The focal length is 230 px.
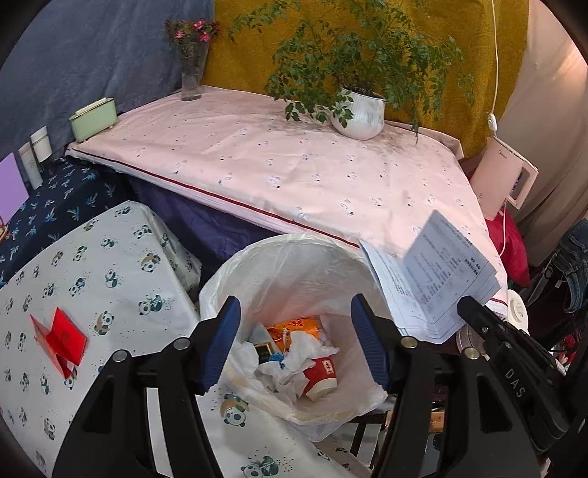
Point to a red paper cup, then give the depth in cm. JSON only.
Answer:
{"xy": [321, 376], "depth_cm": 33.3}

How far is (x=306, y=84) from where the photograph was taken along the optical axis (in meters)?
0.466

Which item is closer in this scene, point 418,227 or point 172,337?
point 172,337

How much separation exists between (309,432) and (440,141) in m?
0.928

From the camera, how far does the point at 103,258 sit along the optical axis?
0.266m

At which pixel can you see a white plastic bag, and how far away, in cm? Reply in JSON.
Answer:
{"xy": [294, 265], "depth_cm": 35.6}

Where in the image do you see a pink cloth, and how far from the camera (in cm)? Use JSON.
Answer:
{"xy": [294, 165], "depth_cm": 43.5}

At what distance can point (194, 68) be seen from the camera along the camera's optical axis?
2.401ft

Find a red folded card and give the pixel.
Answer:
(64, 341)

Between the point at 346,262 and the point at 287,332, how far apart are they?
0.536ft

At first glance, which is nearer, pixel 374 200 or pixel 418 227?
pixel 418 227

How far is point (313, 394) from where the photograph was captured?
0.316 metres

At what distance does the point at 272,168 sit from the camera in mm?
417

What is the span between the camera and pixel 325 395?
1.026 feet

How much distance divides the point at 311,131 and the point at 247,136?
0.601 ft

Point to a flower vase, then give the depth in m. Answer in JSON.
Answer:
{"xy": [192, 76], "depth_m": 0.737}

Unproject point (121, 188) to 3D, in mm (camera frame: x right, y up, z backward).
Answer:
(-593, 174, -603)

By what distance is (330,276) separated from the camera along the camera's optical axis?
365mm

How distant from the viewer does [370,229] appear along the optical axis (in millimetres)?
321

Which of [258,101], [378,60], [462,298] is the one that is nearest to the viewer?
[462,298]

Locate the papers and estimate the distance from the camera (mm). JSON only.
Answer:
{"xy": [442, 272], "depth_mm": 171}

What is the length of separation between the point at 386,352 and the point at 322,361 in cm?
32.9

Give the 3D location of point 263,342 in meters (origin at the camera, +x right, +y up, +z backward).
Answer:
(-0.056, -0.186, -0.379)
